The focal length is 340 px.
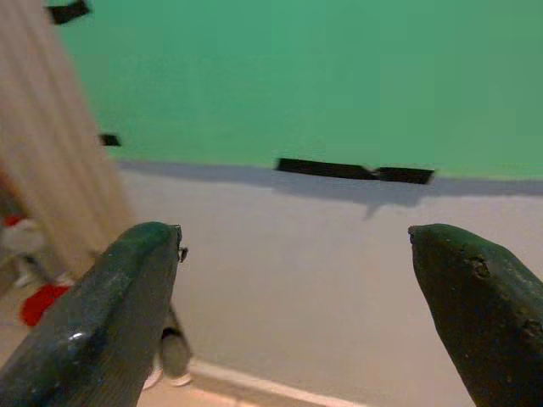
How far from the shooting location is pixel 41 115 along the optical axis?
714 mm

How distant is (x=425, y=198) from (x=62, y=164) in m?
0.775

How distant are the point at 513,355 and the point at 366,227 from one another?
0.357m

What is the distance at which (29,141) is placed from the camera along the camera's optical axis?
781 mm

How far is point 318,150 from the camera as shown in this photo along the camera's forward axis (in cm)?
36.1

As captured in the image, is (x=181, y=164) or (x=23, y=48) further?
(x=23, y=48)

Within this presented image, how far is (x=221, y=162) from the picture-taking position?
0.410m

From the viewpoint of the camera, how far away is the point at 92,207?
830 millimetres

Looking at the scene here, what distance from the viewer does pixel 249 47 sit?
31.8 centimetres

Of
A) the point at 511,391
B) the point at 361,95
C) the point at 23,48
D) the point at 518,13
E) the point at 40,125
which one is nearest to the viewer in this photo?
the point at 511,391

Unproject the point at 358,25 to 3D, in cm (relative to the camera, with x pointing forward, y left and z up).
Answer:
(28.1, -7.1, 14.4)

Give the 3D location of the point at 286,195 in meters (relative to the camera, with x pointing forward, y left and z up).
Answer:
(0.420, -0.018, 0.005)

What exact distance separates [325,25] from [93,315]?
295mm

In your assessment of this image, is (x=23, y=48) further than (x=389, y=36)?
Yes

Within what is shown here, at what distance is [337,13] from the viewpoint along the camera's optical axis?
0.281 metres

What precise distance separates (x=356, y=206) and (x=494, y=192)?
0.137 m

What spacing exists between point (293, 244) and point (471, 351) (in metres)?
0.395

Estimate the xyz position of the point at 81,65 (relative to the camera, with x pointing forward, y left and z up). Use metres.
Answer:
(0.386, 0.216, 0.152)

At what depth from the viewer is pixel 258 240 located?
1.581ft

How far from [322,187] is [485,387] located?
332 mm

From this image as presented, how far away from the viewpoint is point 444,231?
8.6cm

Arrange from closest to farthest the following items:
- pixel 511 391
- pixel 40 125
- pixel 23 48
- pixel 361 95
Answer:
pixel 511 391 → pixel 361 95 → pixel 23 48 → pixel 40 125

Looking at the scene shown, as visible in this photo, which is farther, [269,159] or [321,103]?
[269,159]
